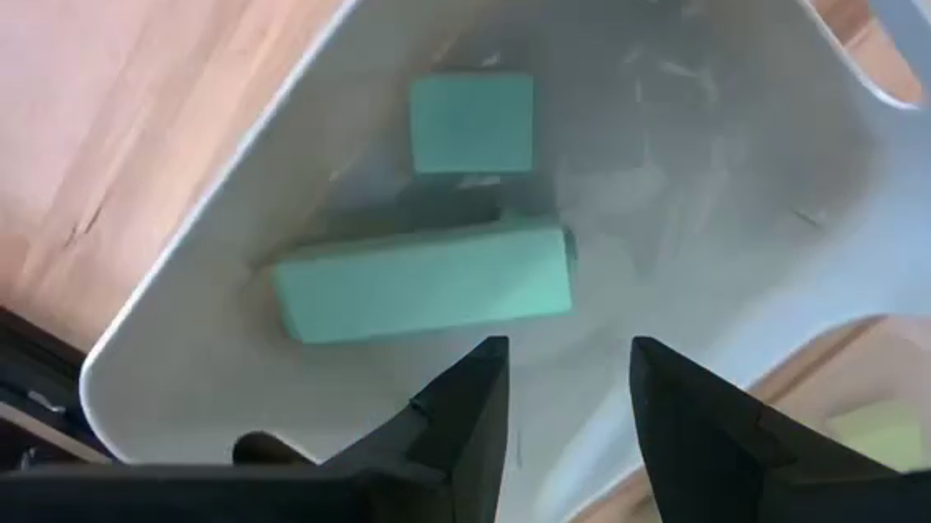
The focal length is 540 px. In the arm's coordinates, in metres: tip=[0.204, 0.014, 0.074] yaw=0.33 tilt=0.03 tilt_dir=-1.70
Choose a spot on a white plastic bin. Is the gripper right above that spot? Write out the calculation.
White plastic bin: pixel (921, 217)
Spot straight below the gripper: (564, 251)
Error right in the picture ~ 0.089 m
Error up in the picture ~ 0.021 m
Picture right, in the arm's axes = (cos(yaw), sin(yaw)) = (cos(0.33), sin(0.33)) = (0.946, 0.324)
Picture up, in the arm's axes = (-sin(yaw), cos(yaw)) = (-0.324, 0.946)
Move = error right * picture right + error up * picture up = 0.089 * (0.946, 0.324) + 0.021 * (-0.324, 0.946) = (0.077, 0.049) m
Goal = tip + move = (0.204, 0.014) + (0.077, 0.049) = (0.281, 0.063) m
Distance to move = sqrt(0.077**2 + 0.049**2) = 0.091 m
Lined up (within 0.02 m)? 0.091 >= 0.02, so no
